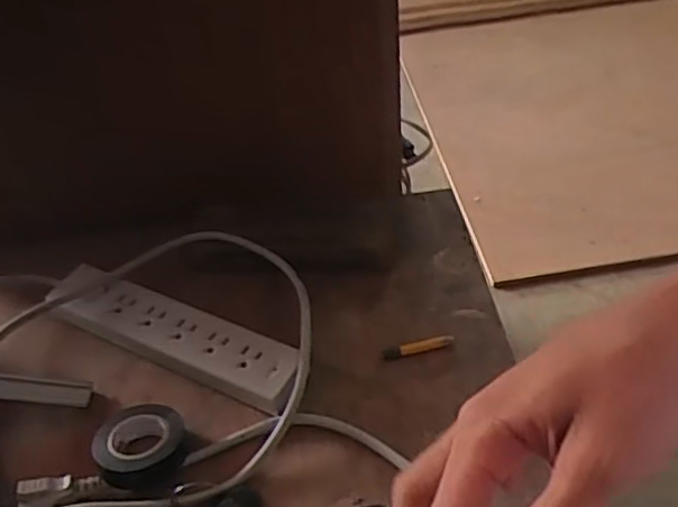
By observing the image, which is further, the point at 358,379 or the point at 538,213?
the point at 538,213

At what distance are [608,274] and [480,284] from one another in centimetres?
126.3

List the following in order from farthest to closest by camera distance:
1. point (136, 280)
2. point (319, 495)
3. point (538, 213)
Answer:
1. point (538, 213)
2. point (136, 280)
3. point (319, 495)

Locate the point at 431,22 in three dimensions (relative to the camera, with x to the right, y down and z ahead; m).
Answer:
(0.350, -0.872, 2.696)

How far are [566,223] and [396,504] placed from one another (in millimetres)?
1674

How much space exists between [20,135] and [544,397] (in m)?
0.569

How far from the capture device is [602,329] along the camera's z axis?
28.4cm

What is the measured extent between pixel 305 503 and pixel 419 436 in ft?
0.309

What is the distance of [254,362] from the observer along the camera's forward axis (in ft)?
1.809

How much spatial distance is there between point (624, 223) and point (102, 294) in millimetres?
1590

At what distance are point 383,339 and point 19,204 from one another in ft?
1.273

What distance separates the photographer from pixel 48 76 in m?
0.635

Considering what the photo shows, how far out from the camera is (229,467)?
1.695 feet

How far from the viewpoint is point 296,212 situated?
2.232 ft

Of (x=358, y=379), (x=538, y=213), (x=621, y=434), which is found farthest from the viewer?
(x=538, y=213)

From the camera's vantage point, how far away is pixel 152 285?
0.626 m

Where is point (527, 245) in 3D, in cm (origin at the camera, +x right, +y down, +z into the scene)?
(48.1, -2.2, 182.5)

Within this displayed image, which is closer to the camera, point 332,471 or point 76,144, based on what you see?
point 332,471

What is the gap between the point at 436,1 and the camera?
2.790m

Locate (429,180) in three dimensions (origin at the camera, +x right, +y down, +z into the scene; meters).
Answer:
(0.274, -0.223, 2.163)

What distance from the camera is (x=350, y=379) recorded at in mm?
562

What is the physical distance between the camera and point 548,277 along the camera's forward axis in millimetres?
1754

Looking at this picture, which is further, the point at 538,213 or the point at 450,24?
the point at 450,24
